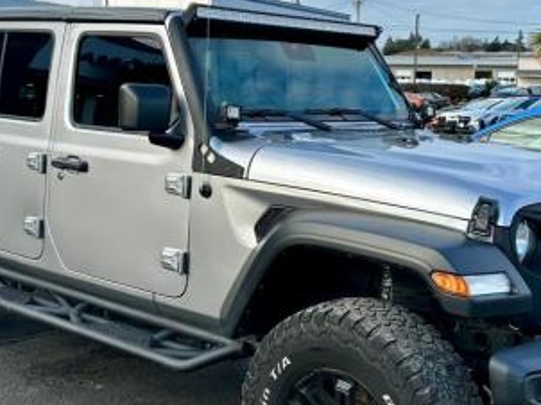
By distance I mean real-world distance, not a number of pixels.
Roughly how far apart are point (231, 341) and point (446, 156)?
3.86ft

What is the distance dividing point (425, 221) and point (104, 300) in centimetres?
177

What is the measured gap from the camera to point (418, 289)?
3.62 metres

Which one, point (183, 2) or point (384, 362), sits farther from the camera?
point (183, 2)

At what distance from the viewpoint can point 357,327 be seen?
325 centimetres

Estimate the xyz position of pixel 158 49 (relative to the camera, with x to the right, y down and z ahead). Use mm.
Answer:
(-494, -676, 4222)

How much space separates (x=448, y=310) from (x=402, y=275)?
534mm

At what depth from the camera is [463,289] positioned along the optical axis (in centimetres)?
309

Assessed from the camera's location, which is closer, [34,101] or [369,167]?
[369,167]

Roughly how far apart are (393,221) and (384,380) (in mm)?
579

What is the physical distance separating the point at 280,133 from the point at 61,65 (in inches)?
49.3

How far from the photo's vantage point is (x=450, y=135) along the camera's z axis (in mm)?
5414

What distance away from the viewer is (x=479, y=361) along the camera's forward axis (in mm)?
3604

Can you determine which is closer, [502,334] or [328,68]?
[502,334]

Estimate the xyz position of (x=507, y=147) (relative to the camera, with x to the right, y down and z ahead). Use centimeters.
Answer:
(115, -26, 462)

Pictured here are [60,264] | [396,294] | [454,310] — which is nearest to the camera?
[454,310]

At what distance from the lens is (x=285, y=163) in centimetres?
371

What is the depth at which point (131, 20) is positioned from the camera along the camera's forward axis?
4.32m

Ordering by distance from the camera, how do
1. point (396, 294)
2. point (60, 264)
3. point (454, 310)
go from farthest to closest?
point (60, 264) → point (396, 294) → point (454, 310)

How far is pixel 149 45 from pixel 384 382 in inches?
76.1

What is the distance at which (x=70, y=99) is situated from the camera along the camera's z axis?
4.62 metres

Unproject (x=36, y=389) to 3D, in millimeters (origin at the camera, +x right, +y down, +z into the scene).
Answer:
(-1278, 1023, 5227)

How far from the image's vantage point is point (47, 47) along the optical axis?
15.7ft
